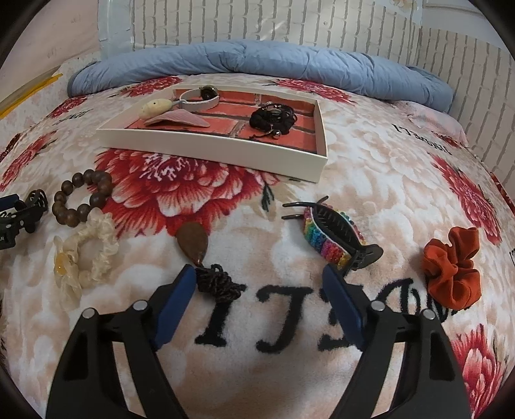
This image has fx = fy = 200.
Determine the physical width of the brown teardrop pendant. Reply in plain English.
=> 2.4 cm
Checking: how far is the rainbow hair clip at x=331, y=238 from the rolled blue quilt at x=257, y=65? Reply in plain English.
=> About 73.4 cm apart.
which is nearer, the rainbow hair clip or the white tray
Reply in plain English.
=> The rainbow hair clip is closer to the camera.
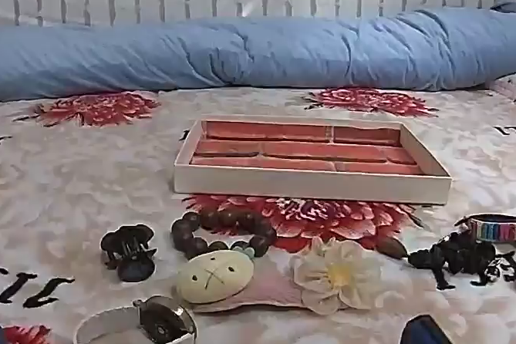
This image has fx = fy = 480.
Checking: how far is the cream oval charm at x=209, y=277 from the fabric flower at x=335, y=274? Reply in plain English.
=> About 9.8 cm apart.
which is nearer, the pink-lined jewelry tray or the rolled blue quilt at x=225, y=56
Reply in plain English.
=> The pink-lined jewelry tray is closer to the camera.
